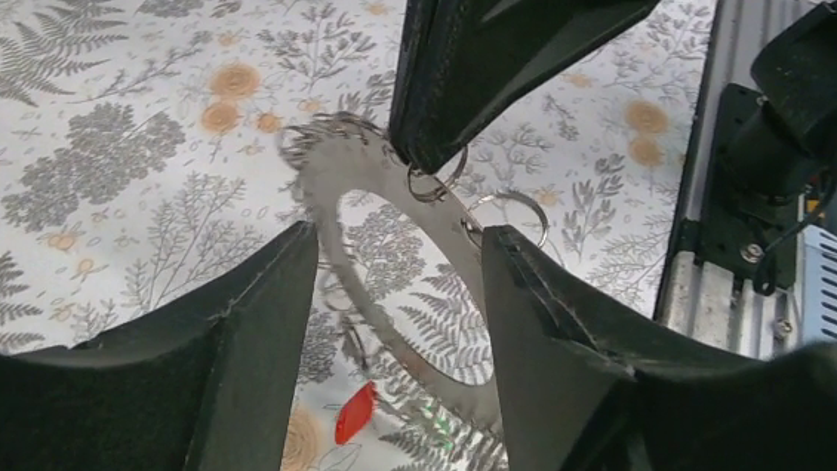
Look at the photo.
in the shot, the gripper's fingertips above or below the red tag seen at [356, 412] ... above
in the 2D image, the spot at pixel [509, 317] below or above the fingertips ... below
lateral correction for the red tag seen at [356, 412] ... left
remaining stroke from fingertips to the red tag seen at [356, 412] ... 0.022 meters
